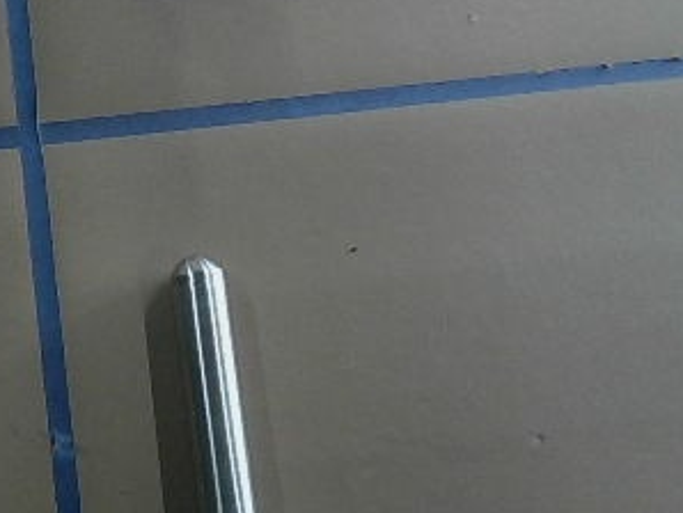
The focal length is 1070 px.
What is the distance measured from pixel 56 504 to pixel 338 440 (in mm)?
122

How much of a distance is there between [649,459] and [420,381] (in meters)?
0.106

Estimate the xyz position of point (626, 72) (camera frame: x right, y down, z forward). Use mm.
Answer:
(130, -85, 510)

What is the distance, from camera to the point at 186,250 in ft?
1.511

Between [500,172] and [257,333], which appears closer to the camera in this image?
[257,333]

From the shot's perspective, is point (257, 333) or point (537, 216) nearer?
point (257, 333)

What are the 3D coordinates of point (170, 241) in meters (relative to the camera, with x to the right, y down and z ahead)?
(-0.074, -0.006, 0.459)

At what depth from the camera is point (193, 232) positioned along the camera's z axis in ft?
1.515

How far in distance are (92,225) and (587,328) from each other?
223mm

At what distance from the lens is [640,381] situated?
49.6 cm

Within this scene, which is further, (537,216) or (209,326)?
(537,216)

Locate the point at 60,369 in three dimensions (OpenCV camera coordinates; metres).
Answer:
(-0.119, 0.049, 0.444)

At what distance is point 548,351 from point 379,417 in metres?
0.082

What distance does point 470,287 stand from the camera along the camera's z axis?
485 mm

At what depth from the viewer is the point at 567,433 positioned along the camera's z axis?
48.7 centimetres

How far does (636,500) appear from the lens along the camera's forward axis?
490 mm

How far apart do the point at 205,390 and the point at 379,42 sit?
0.176 metres

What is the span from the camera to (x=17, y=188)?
44.8 cm

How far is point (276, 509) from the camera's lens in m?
0.458

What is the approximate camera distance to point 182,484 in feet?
1.477

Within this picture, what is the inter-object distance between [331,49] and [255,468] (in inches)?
7.42
